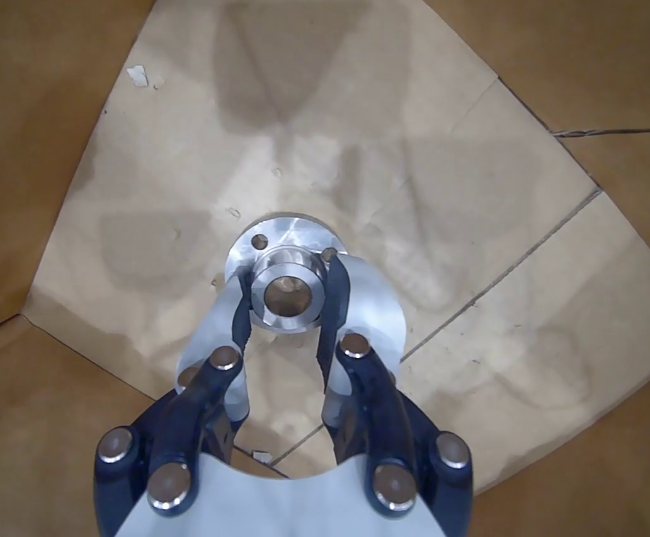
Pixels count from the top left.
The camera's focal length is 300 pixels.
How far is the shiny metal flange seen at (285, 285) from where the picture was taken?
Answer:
0.135 m
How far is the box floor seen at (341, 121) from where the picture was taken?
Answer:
0.121 m
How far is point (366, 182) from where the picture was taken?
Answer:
0.130 m
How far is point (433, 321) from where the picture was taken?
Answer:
0.156 m
